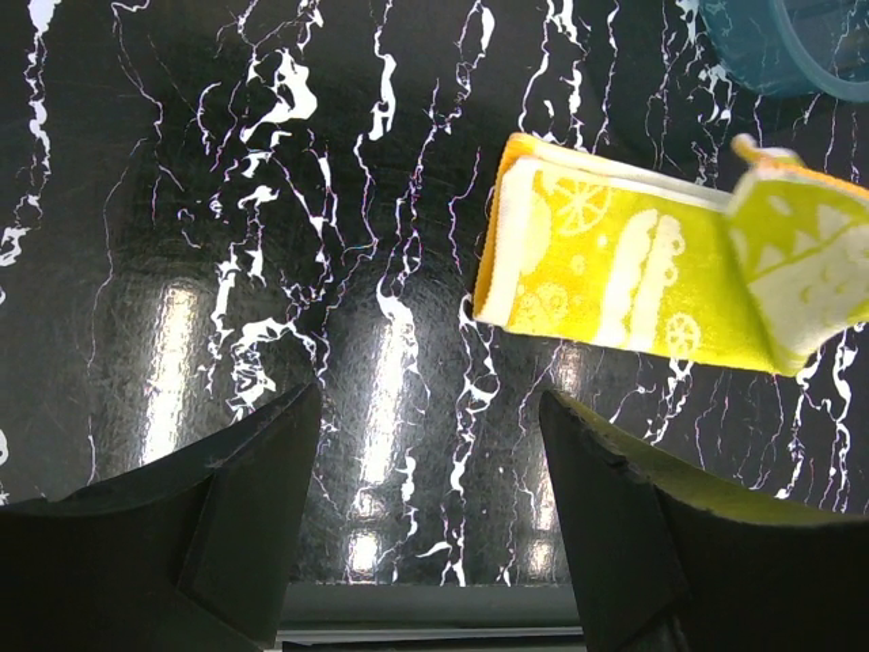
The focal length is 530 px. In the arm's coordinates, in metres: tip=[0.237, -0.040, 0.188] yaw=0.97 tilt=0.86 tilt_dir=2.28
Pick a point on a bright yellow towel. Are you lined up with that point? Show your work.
Bright yellow towel: pixel (607, 251)
Spot straight below the gripper: (346, 349)
Offset right in the picture ≈ 0.172 m
Offset up in the picture ≈ 0.064 m
Picture right, in the arm's axes = (cos(yaw), sin(yaw)) = (cos(0.97), sin(0.97)) = (0.565, 0.825)
Picture up, in the arm's axes = (-sin(yaw), cos(yaw)) = (-0.825, 0.565)
Move = offset right × picture right + offset up × picture up = 0.172 × (0.565, 0.825) + 0.064 × (-0.825, 0.565) = (0.044, 0.178) m
Goal = tip + move = (0.237, -0.040) + (0.044, 0.178) = (0.281, 0.138) m
Distance to move = √(0.044² + 0.178²) = 0.183 m
Lined up (within 0.02 m)? 0.183 ≥ 0.02, so no
